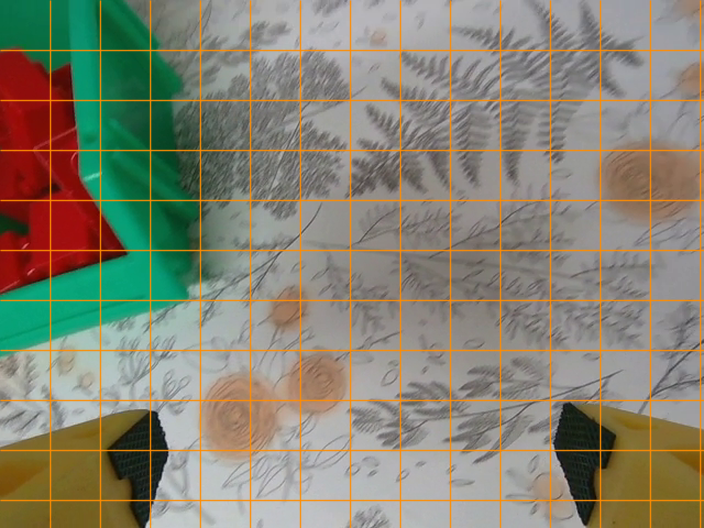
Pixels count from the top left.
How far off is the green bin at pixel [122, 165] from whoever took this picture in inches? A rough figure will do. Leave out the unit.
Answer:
7
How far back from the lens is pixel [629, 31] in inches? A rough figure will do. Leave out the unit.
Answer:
8
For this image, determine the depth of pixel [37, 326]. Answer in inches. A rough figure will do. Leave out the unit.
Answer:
8
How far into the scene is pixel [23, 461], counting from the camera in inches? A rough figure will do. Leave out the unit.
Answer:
3
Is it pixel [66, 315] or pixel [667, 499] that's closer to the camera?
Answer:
pixel [667, 499]
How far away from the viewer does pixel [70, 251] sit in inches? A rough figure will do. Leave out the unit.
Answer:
8
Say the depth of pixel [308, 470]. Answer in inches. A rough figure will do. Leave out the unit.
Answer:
7
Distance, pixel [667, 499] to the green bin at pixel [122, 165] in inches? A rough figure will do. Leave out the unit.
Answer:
8
